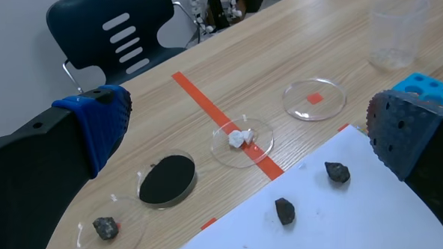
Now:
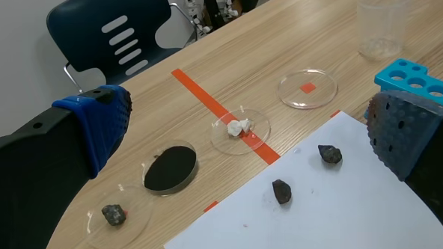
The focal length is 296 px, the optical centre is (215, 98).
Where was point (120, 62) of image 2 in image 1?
[120, 60]
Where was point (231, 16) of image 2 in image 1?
[235, 17]
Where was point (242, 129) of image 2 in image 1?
[244, 140]
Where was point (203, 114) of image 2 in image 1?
[203, 122]
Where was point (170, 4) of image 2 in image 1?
[174, 3]
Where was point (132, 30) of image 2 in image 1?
[133, 28]
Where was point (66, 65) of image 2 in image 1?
[65, 62]
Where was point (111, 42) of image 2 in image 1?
[111, 40]
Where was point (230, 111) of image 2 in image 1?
[231, 119]
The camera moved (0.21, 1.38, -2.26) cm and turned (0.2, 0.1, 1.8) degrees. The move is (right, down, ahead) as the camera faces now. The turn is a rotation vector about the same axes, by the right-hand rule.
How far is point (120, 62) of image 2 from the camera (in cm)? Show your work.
In image 1: (120, 60)
Lens distortion: small
Without the rotation = (120, 60) rotated by (-0.2, -0.1, -1.8) degrees = (118, 64)
Parallax in x = 118 − 120 = -2 px, too small to triangulate
Depth by eye ≈ 123.9 cm
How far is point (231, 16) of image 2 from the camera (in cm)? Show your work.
In image 1: (235, 17)
Lens distortion: small
Without the rotation = (235, 17) rotated by (-0.2, -0.1, -1.8) degrees = (232, 18)
Parallax in y = 18 − 16 = 2 px, too small to triangulate
Depth by eye ≈ 228.1 cm
